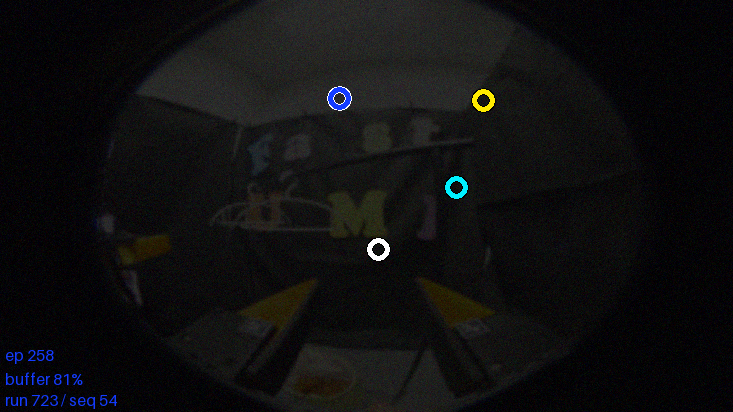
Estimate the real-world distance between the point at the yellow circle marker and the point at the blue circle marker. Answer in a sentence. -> The actual distance between the point at the yellow circle marker and the point at the blue circle marker is close to 149 centimetres.
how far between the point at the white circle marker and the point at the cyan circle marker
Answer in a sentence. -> Between the point at the white circle marker and the point at the cyan circle marker, the distance is 65 centimetres.
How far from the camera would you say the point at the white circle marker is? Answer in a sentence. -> The scene depth at the point at the white circle marker is 109 centimetres.
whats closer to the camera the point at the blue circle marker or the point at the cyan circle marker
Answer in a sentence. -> Of the point at the blue circle marker and the point at the cyan circle marker, the one in front from the camera's view is the point at the cyan circle marker.
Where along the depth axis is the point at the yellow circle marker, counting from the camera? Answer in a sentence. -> The estimated depth of the point at the yellow circle marker from the camera is 73 centimetres.
